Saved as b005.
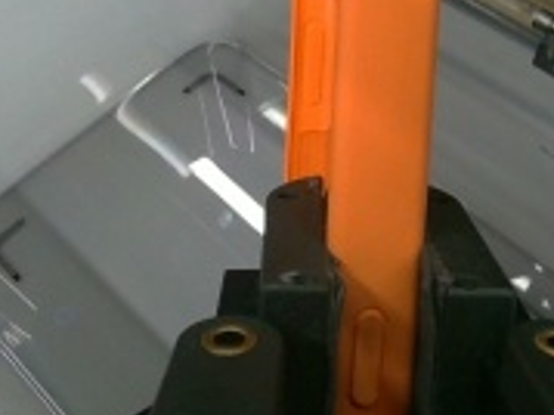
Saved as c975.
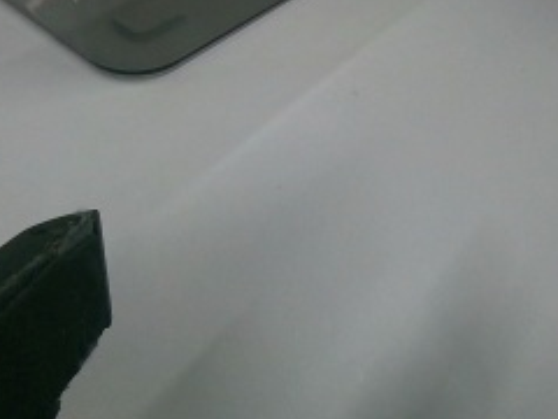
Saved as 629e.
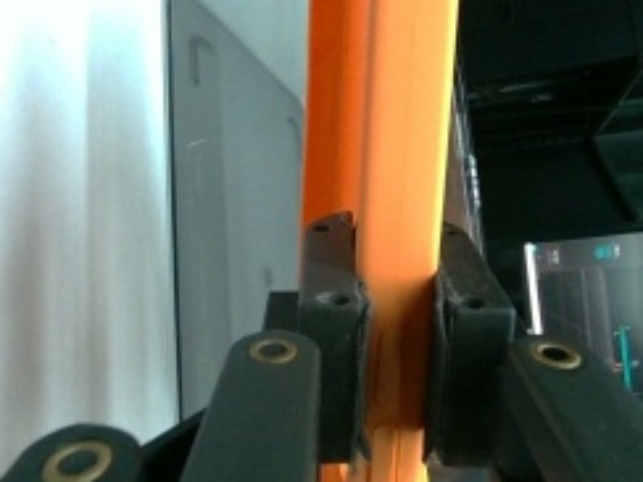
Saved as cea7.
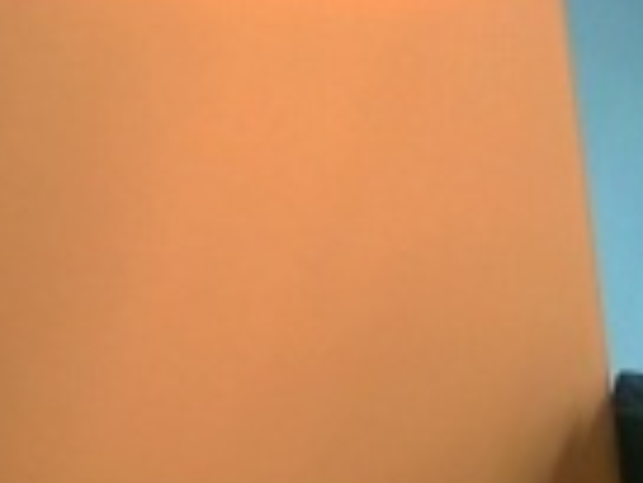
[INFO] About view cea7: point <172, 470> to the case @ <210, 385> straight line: 0.8 centimetres
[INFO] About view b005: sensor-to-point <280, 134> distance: 29.6 centimetres
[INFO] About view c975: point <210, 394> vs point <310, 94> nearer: Point <210, 394>
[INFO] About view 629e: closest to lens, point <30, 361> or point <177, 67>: Point <30, 361>
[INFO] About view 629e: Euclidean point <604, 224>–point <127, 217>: 155.2 centimetres
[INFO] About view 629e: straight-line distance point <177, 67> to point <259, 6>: 3.8 centimetres
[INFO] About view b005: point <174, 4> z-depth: 30.0 centimetres
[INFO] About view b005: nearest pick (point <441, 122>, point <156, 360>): Point <156, 360>
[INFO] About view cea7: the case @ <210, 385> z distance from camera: 8.9 centimetres
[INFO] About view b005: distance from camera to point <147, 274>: 26.8 centimetres
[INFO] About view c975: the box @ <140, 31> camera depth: 19.0 centimetres
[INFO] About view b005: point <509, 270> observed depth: 25.9 centimetres
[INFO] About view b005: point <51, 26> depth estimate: 25.8 centimetres
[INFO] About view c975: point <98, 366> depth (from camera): 12.2 centimetres
